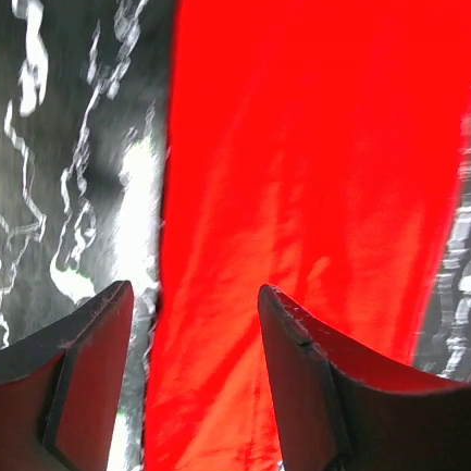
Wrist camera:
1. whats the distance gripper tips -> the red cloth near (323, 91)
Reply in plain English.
The red cloth near (323, 91) is located 18.3 cm from the end effector's fingertips.
